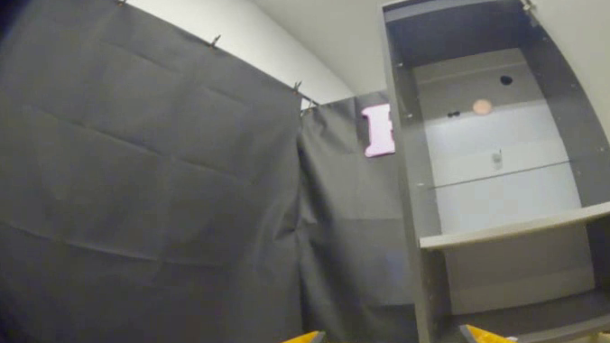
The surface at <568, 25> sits 16.2 cm from the camera.
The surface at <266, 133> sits 82.4 cm from the camera.
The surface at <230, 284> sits 56.1 cm from the camera.
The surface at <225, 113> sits 73.1 cm from the camera.
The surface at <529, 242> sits 27.9 cm from the camera.
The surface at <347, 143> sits 75.3 cm from the camera.
